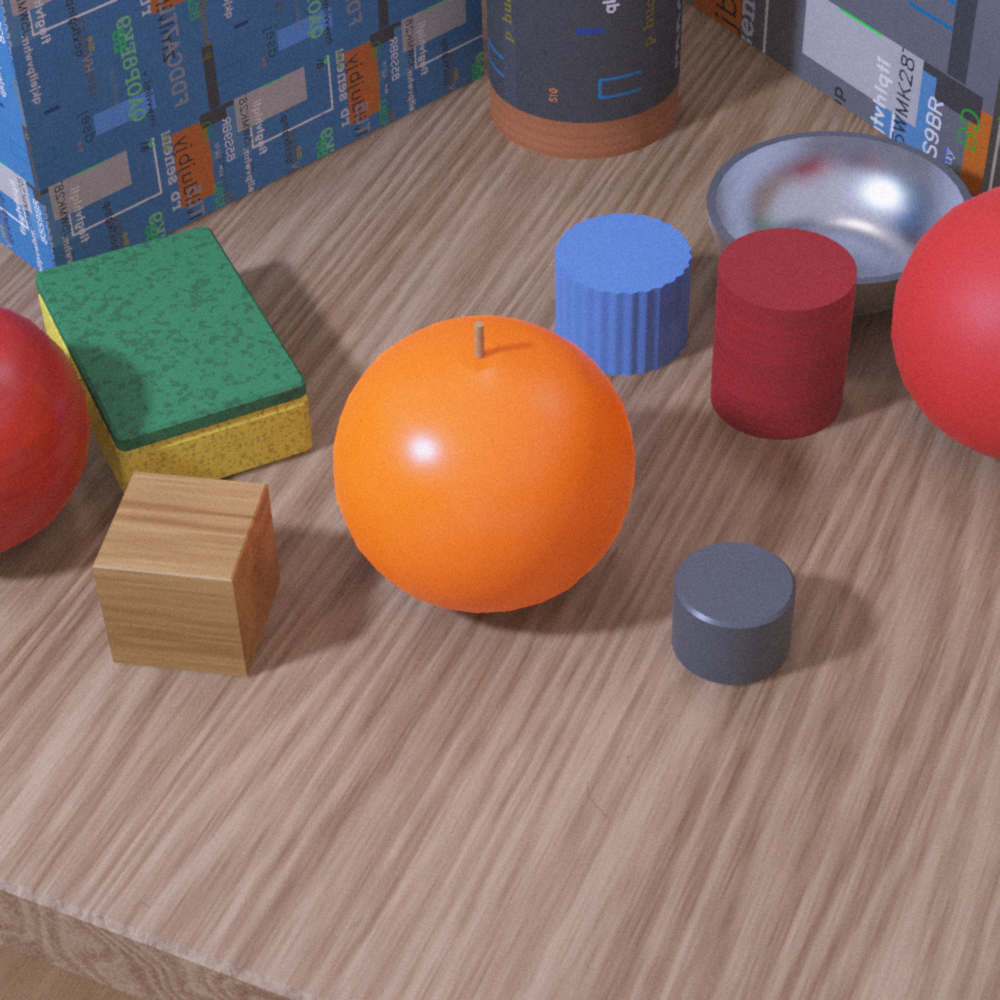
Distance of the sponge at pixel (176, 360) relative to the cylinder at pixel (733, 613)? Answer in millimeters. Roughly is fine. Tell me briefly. Approximately 185 millimeters.
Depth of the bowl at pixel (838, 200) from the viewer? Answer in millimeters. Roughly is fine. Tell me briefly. About 689 millimeters from the camera.
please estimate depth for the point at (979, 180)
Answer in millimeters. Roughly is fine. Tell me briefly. About 699 millimeters.
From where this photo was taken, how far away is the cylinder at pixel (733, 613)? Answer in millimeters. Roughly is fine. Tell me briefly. 531 millimeters from the camera.
